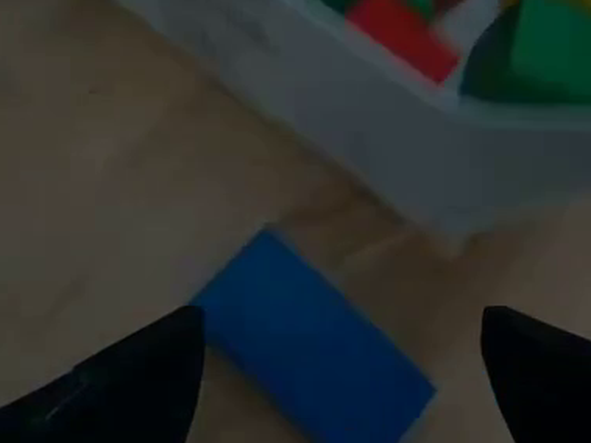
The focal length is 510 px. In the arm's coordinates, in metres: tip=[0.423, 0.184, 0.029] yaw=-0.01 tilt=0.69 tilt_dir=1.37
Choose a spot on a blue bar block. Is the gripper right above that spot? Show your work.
Blue bar block: pixel (311, 351)
Going straight down, the gripper lands at: (327, 337)
Error right in the image ~ -0.004 m
Error up in the image ~ -0.003 m
Image right, in the arm's axes = (cos(yaw), sin(yaw)) = (cos(-0.01), sin(-0.01)) = (1.000, -0.010)
Image up, in the arm's axes = (-sin(yaw), cos(yaw)) = (0.010, 1.000)
Move = error right * image right + error up * image up = -0.004 * (1.000, -0.010) + (-0.003) * (0.010, 1.000) = (-0.004, -0.003) m
Goal = tip + move = (0.423, 0.184) + (-0.004, -0.003) = (0.419, 0.181) m
Distance to move = sqrt((-0.004)**2 + (-0.003)**2) = 0.005 m
Lined up (within 0.02 m)? 0.005 < 0.02, so yes
